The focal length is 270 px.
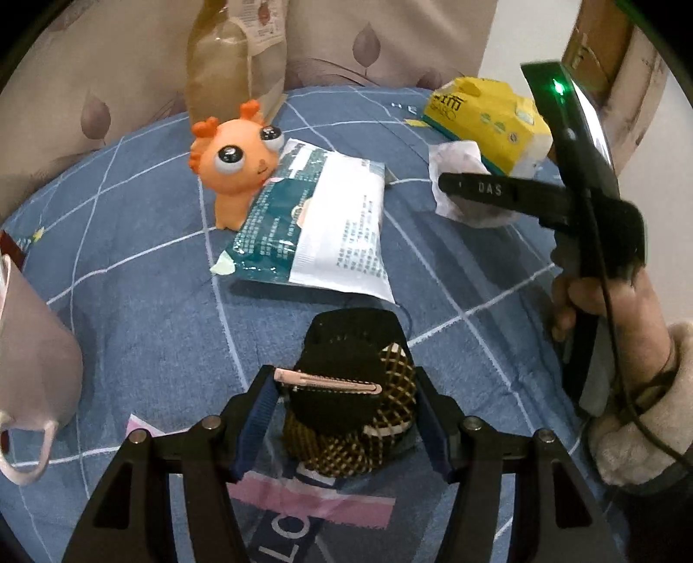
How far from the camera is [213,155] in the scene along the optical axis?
0.112 m

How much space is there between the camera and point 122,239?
15.0cm

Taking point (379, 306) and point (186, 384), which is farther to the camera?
point (379, 306)

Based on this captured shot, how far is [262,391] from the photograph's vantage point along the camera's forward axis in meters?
0.092

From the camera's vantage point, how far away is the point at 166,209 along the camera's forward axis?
0.168m

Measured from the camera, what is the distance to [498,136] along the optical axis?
0.724ft

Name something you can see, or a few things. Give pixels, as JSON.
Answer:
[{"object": "black mesh hair accessory", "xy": [339, 413]}]

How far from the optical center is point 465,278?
0.532ft

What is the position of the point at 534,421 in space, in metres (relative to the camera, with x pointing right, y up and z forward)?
(0.115, -0.074, 0.115)

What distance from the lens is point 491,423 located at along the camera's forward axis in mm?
114

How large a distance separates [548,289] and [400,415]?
6.71 inches

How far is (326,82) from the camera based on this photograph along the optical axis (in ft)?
1.108

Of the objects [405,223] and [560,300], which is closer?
[560,300]

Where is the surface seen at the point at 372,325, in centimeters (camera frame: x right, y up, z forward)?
(1.4, -1.2, 11.7)

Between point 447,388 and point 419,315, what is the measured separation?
0.043 meters

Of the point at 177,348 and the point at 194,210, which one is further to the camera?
the point at 194,210

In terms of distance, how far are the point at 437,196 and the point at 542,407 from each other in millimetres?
178

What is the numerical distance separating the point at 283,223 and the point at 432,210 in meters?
0.126
